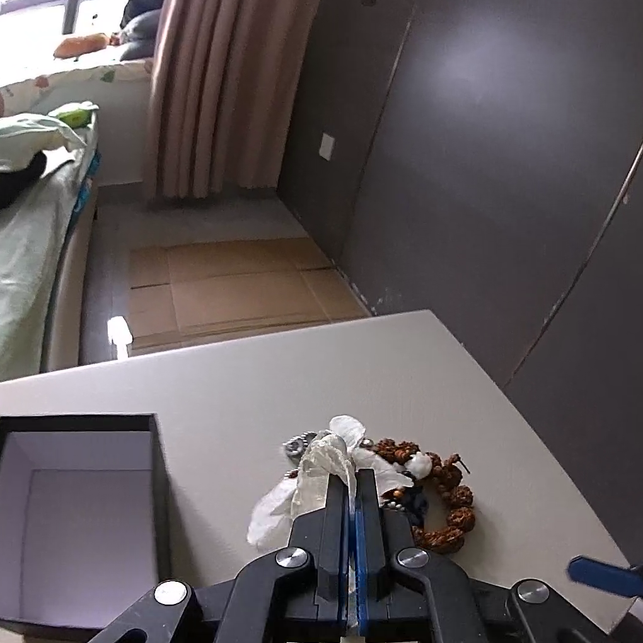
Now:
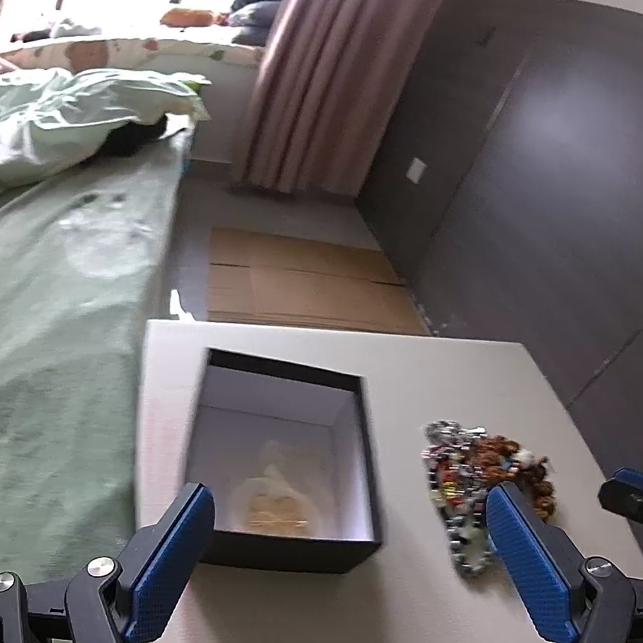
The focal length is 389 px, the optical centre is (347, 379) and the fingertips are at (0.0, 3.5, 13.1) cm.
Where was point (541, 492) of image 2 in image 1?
[453, 502]
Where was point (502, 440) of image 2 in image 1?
[391, 445]
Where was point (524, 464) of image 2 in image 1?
[419, 473]
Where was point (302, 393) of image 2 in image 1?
[106, 442]
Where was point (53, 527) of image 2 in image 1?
out of view
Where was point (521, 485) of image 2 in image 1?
[423, 500]
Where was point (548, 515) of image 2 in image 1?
[463, 533]
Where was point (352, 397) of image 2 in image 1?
[150, 437]
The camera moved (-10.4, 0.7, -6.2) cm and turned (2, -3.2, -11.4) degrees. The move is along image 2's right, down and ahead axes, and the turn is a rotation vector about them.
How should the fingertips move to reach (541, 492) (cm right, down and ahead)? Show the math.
Match in image 1: (453, 502)
Lens distortion: too large to triangulate
Depth by eye ~ 30.4 cm
Right of the camera ~ 17.3 cm
Down from the camera ~ 10.0 cm
From the fingertips = (right, down, depth) - fingertips = (17.3, 10.0, 30.4) - (0.0, 3.5, 13.1) = (17.3, 6.5, 17.3) cm
Between the fingers? no
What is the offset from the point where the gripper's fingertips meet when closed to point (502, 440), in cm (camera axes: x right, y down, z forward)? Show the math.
Match in image 1: (391, 445)
Lens distortion: too large to triangulate
Depth by eye ~ 31.8 cm
Right of the camera ~ 13.5 cm
Down from the camera ~ 5.3 cm
From the fingertips = (right, down, depth) - fingertips = (13.5, 5.3, 31.8) - (0.0, 3.5, 13.1) = (13.5, 1.8, 18.7) cm
Between the fingers? no
